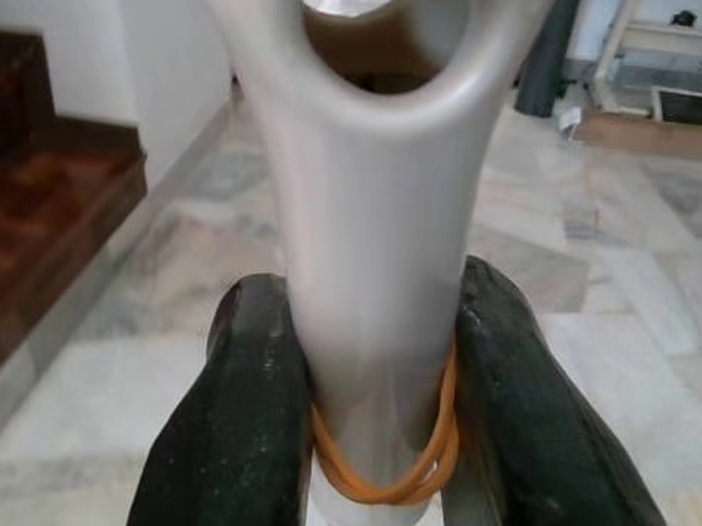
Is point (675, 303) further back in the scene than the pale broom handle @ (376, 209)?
Yes.
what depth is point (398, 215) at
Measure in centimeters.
Looks like 6 cm.
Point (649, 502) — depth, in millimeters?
It's roughly 63 mm from the lens.
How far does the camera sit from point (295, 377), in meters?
It's 0.07 m away.
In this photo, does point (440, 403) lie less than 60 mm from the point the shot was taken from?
No.
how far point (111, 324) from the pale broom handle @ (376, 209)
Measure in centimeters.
I'd say 117 cm.
